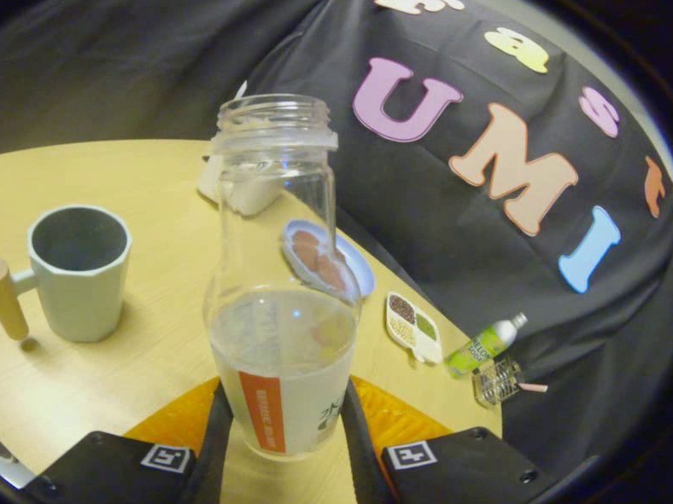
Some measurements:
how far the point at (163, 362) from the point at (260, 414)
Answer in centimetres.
Around 16.0cm.
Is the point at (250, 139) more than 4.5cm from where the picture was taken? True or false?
True.
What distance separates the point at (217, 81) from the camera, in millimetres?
That's 676mm.
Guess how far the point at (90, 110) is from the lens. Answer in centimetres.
It's about 37.6cm away.
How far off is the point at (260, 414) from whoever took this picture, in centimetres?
Somewhere near 9.3cm.
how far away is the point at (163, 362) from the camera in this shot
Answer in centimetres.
Around 19.3cm.
